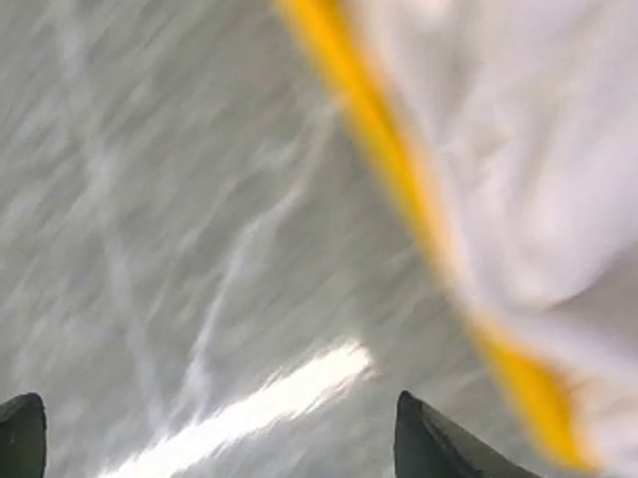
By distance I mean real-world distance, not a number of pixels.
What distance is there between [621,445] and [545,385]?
29mm

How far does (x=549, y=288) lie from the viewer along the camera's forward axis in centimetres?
25.2

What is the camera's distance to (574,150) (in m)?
0.250

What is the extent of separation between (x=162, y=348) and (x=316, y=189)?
10.9cm

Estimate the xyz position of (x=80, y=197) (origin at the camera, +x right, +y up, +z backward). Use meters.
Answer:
(-0.123, 0.022, -0.389)

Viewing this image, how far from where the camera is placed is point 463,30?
0.291 m

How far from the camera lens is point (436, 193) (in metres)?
0.270

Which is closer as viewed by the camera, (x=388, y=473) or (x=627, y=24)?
(x=627, y=24)

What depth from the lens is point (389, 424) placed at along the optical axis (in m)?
0.333

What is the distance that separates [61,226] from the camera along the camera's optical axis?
0.392 meters

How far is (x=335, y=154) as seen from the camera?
1.147 feet

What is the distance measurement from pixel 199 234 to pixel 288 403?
9.2 centimetres

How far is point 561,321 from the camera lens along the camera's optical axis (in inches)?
9.76

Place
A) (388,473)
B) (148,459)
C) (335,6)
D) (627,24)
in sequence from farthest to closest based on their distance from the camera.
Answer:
(148,459) → (388,473) → (335,6) → (627,24)

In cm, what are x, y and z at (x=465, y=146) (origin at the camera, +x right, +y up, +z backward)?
(4.9, 3.1, -27.0)

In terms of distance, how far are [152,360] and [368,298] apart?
0.113 meters

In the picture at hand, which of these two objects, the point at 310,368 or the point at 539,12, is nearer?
the point at 539,12

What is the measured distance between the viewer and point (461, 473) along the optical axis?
103 mm

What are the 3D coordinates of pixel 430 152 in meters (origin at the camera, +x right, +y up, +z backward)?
(0.038, 0.029, -0.274)

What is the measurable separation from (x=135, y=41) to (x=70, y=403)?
0.614 ft

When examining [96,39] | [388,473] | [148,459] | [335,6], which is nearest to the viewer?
[335,6]

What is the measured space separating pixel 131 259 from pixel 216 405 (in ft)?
0.279

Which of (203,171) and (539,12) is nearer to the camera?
(539,12)
